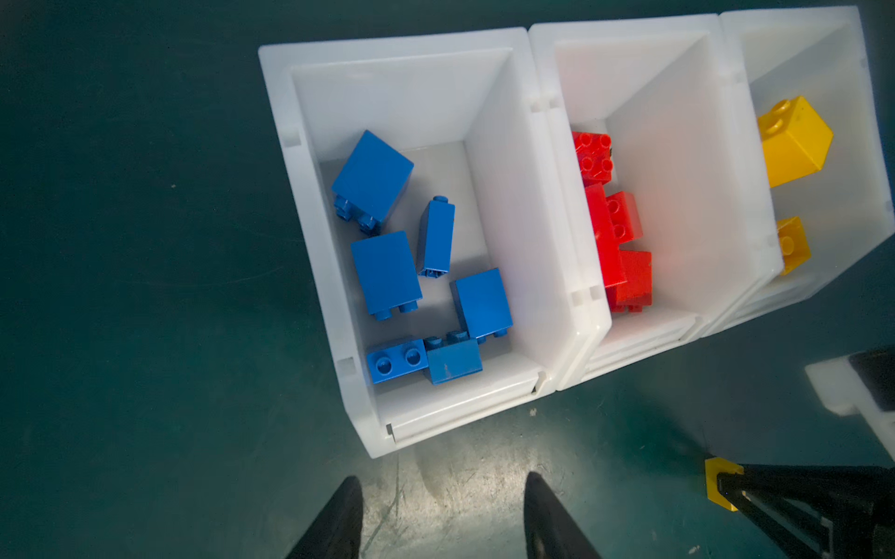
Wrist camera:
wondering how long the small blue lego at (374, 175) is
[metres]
Approximately 0.048 meters
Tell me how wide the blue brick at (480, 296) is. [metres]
Approximately 0.035 meters
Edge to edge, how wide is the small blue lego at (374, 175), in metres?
Approximately 0.033 meters
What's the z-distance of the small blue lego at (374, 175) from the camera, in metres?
Approximately 0.177 meters
